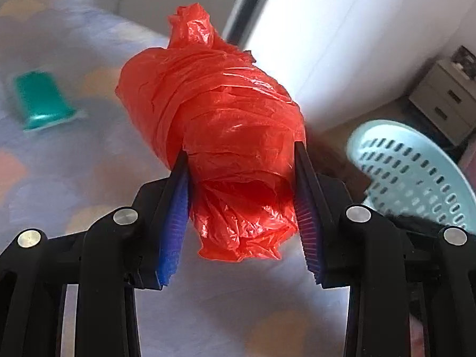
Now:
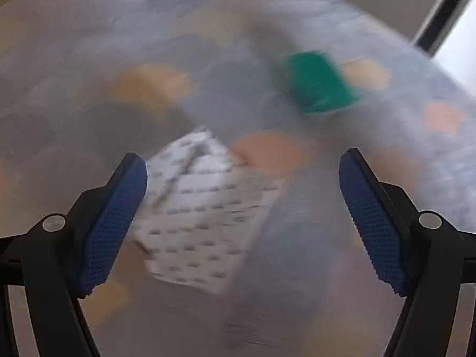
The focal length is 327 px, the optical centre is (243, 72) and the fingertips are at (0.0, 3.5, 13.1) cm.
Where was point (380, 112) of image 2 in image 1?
[110, 121]
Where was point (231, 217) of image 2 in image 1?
out of view
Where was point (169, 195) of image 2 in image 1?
out of view
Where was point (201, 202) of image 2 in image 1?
out of view
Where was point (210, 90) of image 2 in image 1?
out of view
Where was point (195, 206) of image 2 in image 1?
out of view
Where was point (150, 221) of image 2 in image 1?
out of view
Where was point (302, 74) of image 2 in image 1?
[21, 94]
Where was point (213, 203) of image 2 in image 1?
out of view
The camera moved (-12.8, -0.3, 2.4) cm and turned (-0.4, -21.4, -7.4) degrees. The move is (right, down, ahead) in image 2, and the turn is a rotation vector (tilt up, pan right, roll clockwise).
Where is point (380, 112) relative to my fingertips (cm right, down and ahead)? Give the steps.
In image 1: (110, 121)
Lens distortion: too large to triangulate
Estimated depth ~ 25.8 cm
Right of the camera ~ 11.6 cm
Down from the camera ~ 3.4 cm
Offset = (right, down, depth) - fingertips = (11.6, 3.4, 25.8) - (0.0, 3.5, 13.1) = (11.6, -0.1, 12.7) cm
Between the fingers? no
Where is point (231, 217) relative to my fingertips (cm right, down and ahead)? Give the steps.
In image 1: out of view, so can't triangulate
Estimated depth ~ 16.8 cm
Right of the camera ~ -0.6 cm
Down from the camera ~ 8.0 cm
Offset = (right, down, depth) - fingertips = (-0.6, 8.0, 16.8) - (0.0, 3.5, 13.1) = (-0.6, 4.5, 3.7) cm
Between the fingers? no
